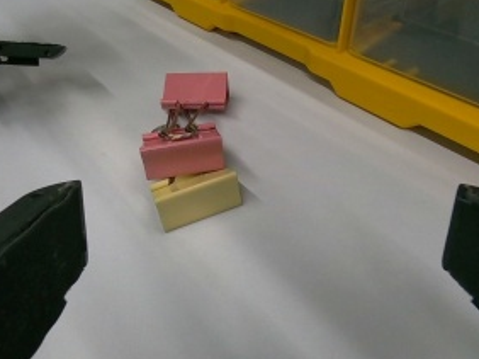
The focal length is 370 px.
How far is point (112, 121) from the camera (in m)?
0.249
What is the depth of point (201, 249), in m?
0.175
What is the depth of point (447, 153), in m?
0.204
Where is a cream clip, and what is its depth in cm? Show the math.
Position in the image: (197, 198)
Endpoints: (156, 208), (238, 181)
Apparent size = √((238 - 156)² + (208 - 181)²) = 86 px
Physical size ≈ 4.2 cm
Depth = focal length · physical size / apparent size = 370 · 4.2 / 86 = 18.1 cm
